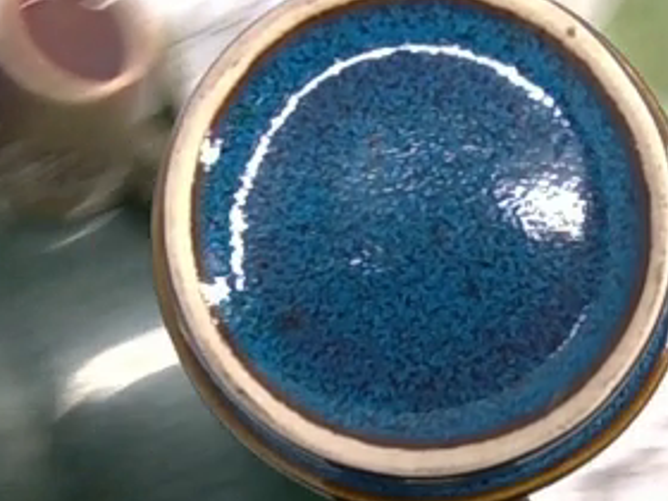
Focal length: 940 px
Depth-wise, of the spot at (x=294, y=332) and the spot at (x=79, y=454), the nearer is the spot at (x=294, y=332).
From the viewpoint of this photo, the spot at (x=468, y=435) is 9.4cm away.
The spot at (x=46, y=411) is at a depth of 35.6cm.
